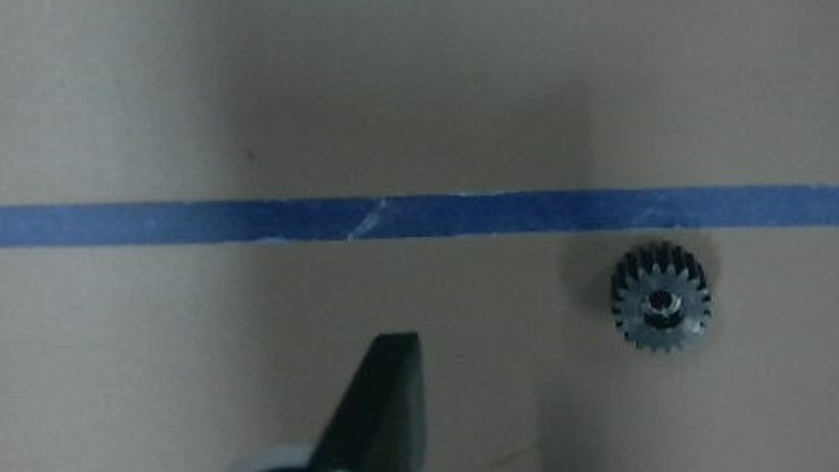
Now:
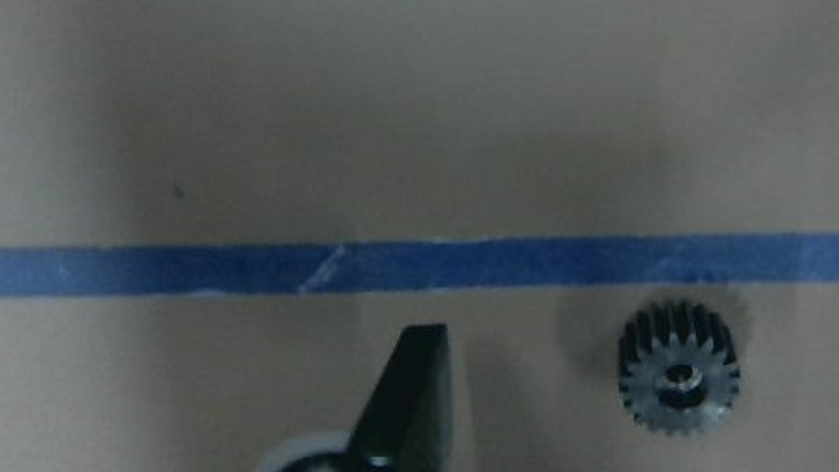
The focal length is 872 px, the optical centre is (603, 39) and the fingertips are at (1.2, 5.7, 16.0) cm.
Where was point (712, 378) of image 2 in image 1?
[688, 303]
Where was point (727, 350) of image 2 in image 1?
[700, 279]
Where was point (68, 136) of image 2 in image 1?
[163, 109]
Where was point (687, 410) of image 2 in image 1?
[668, 330]
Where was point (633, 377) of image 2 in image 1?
[623, 301]
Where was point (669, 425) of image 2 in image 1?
[653, 343]
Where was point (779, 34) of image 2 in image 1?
[736, 22]
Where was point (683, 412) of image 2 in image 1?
[665, 332]
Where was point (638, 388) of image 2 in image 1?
[627, 310]
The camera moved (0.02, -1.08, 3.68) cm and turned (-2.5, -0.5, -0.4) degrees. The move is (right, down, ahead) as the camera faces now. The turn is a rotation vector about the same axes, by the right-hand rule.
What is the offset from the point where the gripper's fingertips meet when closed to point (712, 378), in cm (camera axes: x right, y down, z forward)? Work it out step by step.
Match in image 1: (688, 303)
Lens distortion: small
Without the rotation = (688, 303) rotated by (2.5, 0.5, 0.4) degrees = (693, 263)
Shift in y = 263 - 378 = -115 px
Pixels from centre = 263 - 39 = 224 px
Depth = (focal length * move down - pixels from centre * move ahead) / shift = (872 * (-1.08) - 224 * 3.68) / (-115) = (-941.76 - 824.32) / (-115) = -1766.08 / (-115) = 15.4 cm
Right of the camera = (x - centre x) * depth / focal length = (712 - 603) * 15.4 / 872 = 1.9 cm
Down from the camera = (y - centre y) * depth / focal length = (378 - 39) * 15.4 / 872 = 6.0 cm
Offset = (right, down, depth) - fingertips = (1.9, 6.0, 15.4) - (1.2, 5.7, 16.0) = (0.7, 0.3, -0.6) cm
Between the fingers? yes
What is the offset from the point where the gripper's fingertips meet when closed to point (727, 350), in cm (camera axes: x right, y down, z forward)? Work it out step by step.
Match in image 1: (700, 279)
Lens distortion: small
Without the rotation = (700, 279) rotated by (2.5, 0.5, 0.4) degrees = (705, 239)
Shift in y = 239 - 350 = -111 px
Pixels from centre = 239 - 39 = 200 px
Depth = (focal length * move down - pixels from centre * move ahead) / shift = (872 * (-1.08) - 200 * 3.68) / (-111) = (-941.76 - 736) / (-111) = -1677.76 / (-111) = 15.1 cm
Right of the camera = (x - centre x) * depth / focal length = (727 - 603) * 15.1 / 872 = 2.1 cm
Down from the camera = (y - centre y) * depth / focal length = (350 - 39) * 15.1 / 872 = 5.4 cm
Offset = (right, down, depth) - fingertips = (2.1, 5.4, 15.1) - (1.2, 5.7, 16.0) = (0.9, -0.3, -0.9) cm
Between the fingers? yes
